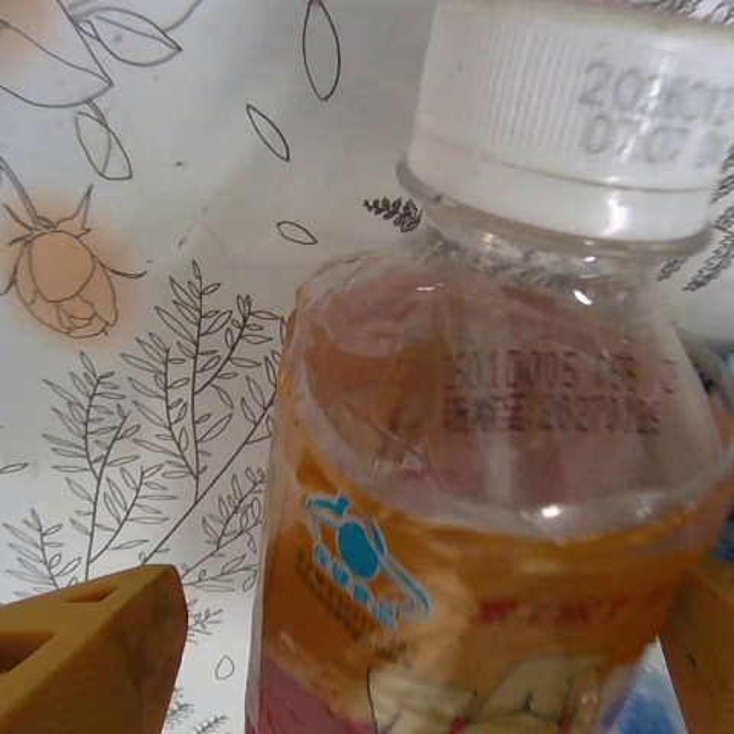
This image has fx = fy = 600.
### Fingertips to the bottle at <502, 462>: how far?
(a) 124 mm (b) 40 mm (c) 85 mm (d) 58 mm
(b)

